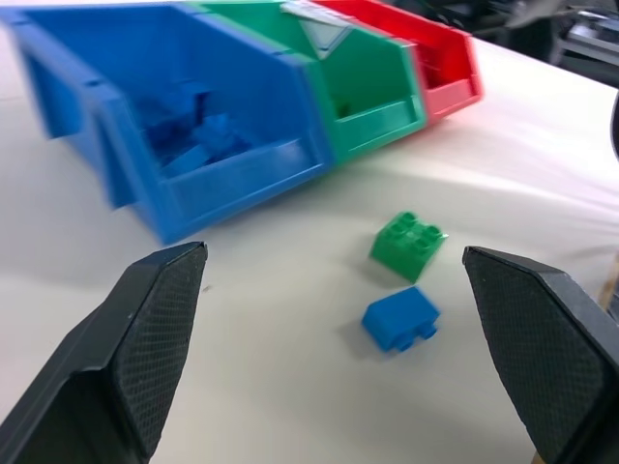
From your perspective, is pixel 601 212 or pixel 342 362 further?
pixel 601 212

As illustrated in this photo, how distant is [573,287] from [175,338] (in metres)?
0.079

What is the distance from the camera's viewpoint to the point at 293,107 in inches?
9.21

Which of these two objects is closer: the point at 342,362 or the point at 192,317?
the point at 192,317

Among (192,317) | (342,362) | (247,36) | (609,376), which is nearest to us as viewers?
(609,376)

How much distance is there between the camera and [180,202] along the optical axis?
17.5cm

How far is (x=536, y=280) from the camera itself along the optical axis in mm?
73

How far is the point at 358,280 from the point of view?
0.691 ft

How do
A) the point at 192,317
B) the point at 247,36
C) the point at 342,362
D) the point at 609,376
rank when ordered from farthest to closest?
the point at 247,36 → the point at 342,362 → the point at 192,317 → the point at 609,376

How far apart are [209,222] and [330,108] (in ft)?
0.363

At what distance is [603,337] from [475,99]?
1.296 ft

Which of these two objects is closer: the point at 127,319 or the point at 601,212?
the point at 127,319

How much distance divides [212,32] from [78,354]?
253 millimetres

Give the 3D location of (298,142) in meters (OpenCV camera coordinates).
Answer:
(-0.006, -0.054, 0.227)

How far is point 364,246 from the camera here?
232mm

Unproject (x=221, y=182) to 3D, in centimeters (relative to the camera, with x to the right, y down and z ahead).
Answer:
(-4.4, -2.6, 19.0)

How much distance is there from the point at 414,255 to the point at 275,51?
14.8 centimetres

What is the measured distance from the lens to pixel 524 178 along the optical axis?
1.093 feet

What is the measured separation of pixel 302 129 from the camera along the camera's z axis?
0.235 meters

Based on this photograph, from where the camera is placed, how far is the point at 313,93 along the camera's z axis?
230 millimetres

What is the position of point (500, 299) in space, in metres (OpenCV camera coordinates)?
(0.043, 0.015, 0.085)

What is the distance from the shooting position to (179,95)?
28.0 centimetres

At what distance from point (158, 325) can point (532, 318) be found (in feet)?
0.234
